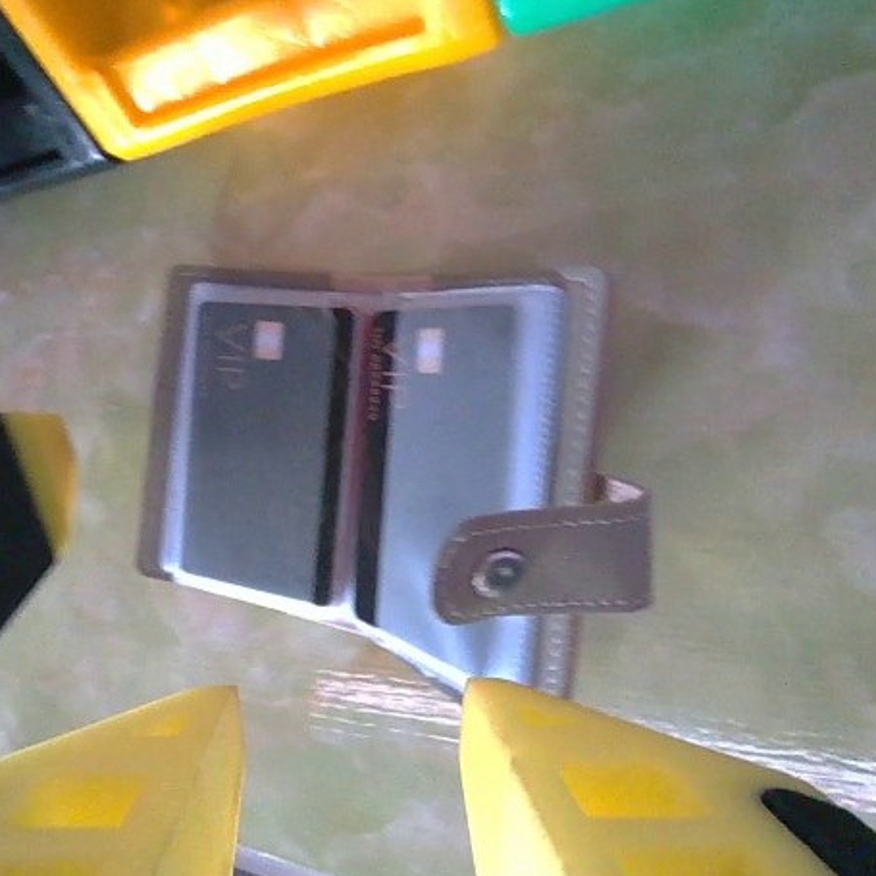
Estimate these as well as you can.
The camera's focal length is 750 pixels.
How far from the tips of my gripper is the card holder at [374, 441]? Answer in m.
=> Around 0.118 meters, I'd say.
